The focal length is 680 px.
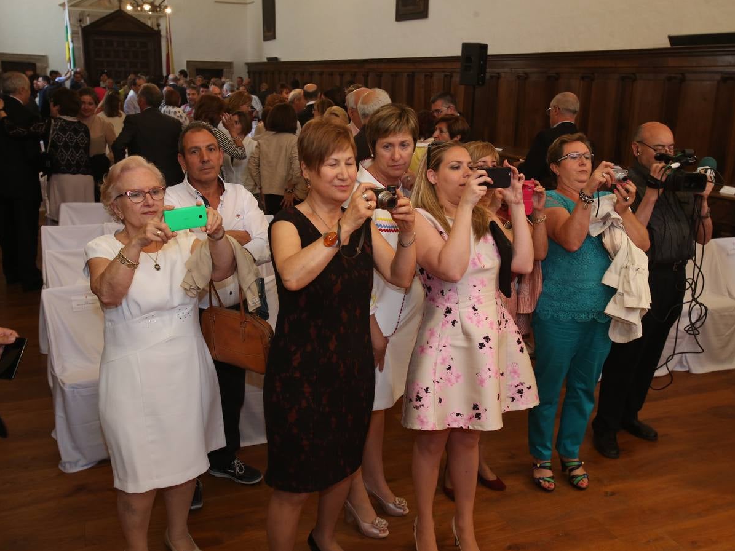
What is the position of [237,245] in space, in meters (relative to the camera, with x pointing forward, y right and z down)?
(2.35, -0.44, -0.10)

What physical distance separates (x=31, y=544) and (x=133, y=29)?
20833 millimetres

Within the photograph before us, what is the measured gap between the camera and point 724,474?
3.32 metres

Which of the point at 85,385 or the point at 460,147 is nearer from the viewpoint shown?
the point at 460,147

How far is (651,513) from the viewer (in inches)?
118

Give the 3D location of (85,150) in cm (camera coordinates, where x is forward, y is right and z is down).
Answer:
(589, -240, -107)

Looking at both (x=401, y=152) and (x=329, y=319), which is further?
(x=401, y=152)

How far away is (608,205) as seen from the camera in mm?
2924

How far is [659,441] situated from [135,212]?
292 centimetres

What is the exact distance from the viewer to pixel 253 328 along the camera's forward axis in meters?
2.34

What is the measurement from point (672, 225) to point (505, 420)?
1415mm

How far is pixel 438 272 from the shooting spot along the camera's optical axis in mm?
2360

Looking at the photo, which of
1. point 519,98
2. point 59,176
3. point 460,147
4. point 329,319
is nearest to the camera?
point 329,319

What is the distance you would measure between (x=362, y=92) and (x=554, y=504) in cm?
280

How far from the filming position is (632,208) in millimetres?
3270

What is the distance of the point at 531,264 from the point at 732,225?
4731 mm

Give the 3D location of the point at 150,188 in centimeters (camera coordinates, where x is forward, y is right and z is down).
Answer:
(227, -71, -29)

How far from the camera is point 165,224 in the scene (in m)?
2.03

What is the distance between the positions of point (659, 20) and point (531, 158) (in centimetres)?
349

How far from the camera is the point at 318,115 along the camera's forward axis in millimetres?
6412

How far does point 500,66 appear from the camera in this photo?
10133 mm

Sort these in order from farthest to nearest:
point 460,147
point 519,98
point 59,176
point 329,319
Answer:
point 519,98
point 59,176
point 460,147
point 329,319

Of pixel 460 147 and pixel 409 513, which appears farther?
pixel 409 513
